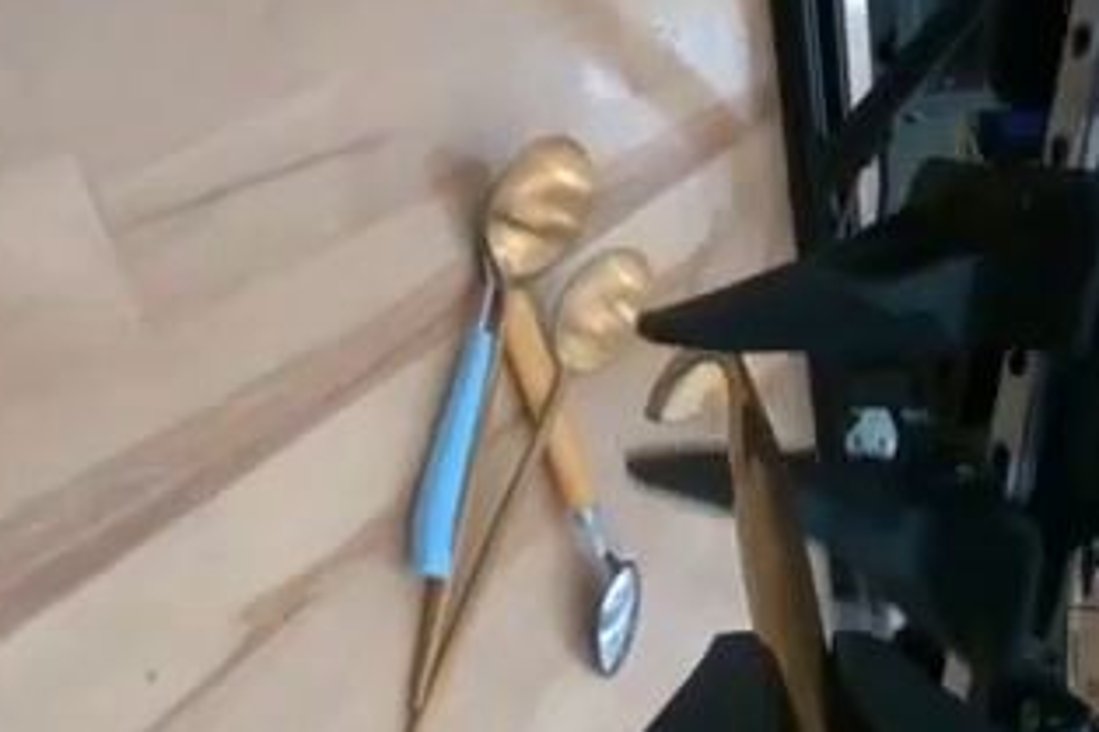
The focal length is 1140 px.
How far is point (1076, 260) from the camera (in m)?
0.20
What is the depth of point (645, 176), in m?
0.52
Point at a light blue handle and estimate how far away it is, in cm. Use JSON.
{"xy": [439, 509], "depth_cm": 37.8}
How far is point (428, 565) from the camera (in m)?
0.37
